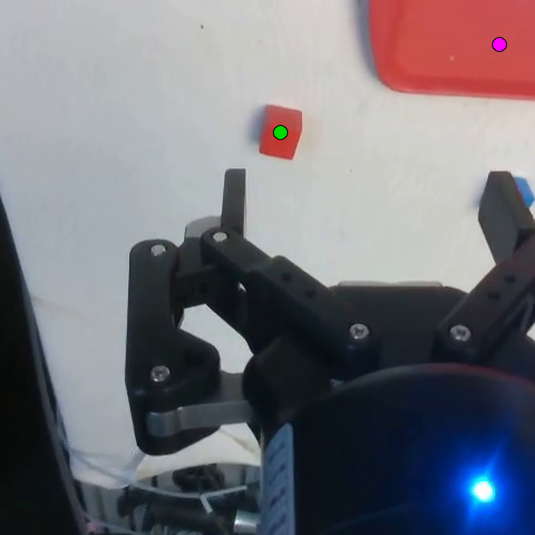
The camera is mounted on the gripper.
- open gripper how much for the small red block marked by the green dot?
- 30 millimetres
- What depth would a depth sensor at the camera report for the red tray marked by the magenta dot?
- 501 millimetres
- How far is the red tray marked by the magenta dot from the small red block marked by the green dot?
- 173 millimetres
